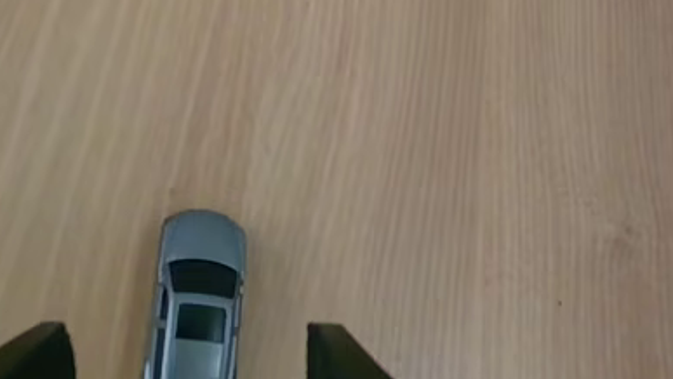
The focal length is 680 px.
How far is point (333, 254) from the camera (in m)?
0.23
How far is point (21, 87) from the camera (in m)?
0.22
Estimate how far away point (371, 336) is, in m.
0.22
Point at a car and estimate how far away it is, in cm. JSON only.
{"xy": [195, 322], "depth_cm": 18.8}
